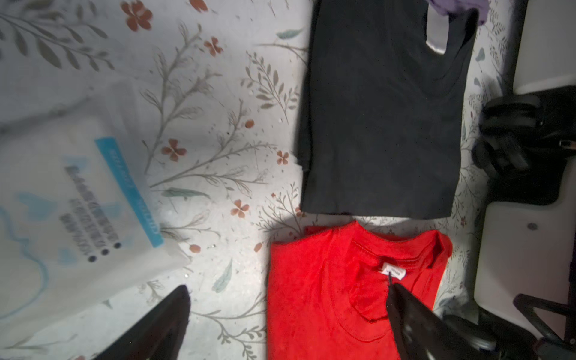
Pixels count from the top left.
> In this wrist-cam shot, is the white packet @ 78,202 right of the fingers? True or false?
false
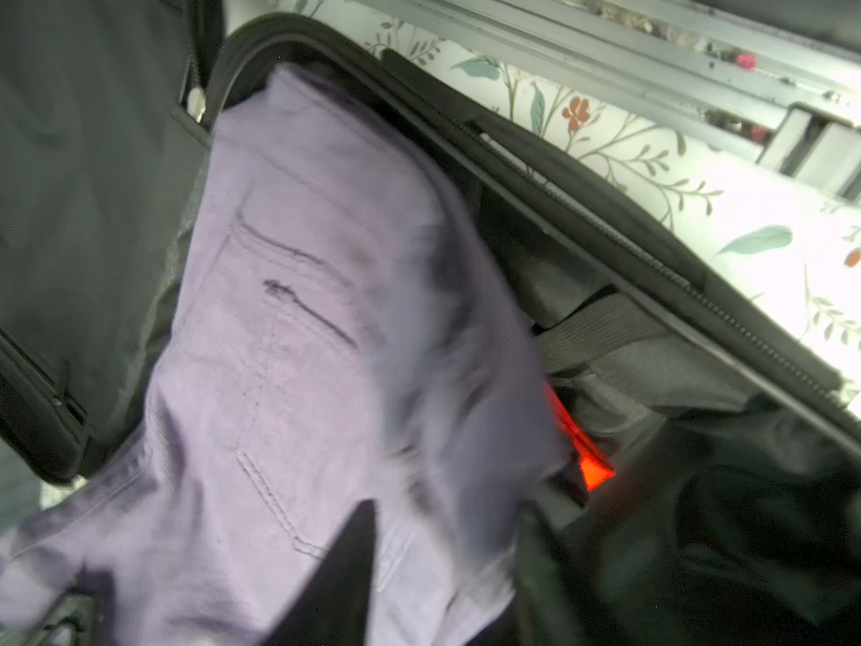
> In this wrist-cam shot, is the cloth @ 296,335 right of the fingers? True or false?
false
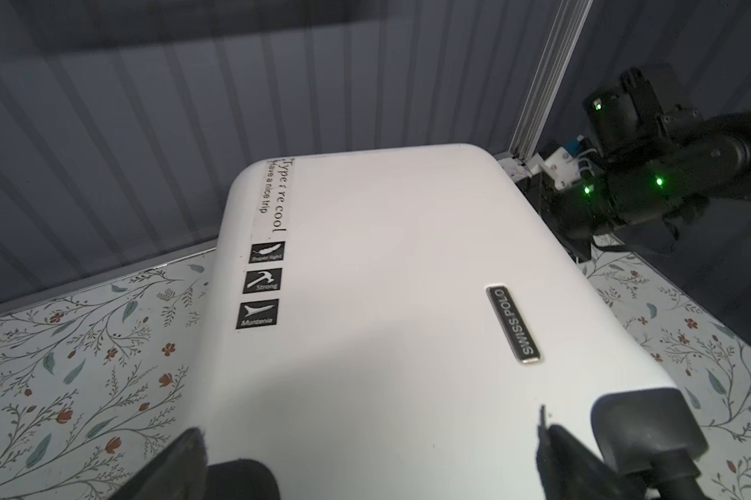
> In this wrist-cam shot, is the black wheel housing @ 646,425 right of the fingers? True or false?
true
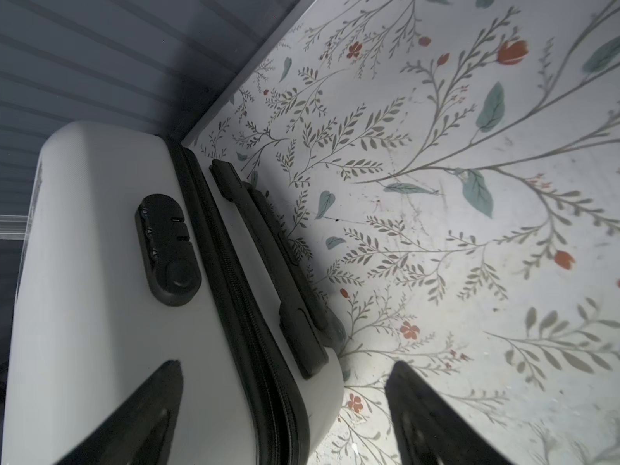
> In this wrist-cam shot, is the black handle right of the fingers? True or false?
false
